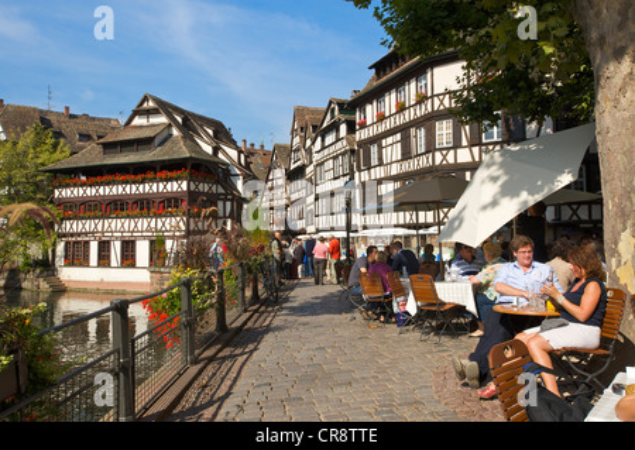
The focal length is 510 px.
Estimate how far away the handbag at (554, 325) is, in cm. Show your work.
Edge pixels: (539, 329), (569, 322)
True span ≈ 26.1 cm
Span in the image = √((569 − 539)² + (329 − 322)²) = 31 px
Distance = focal length × true span ÷ span in the image = 510 × 26.1 ÷ 31 = 429.4 cm
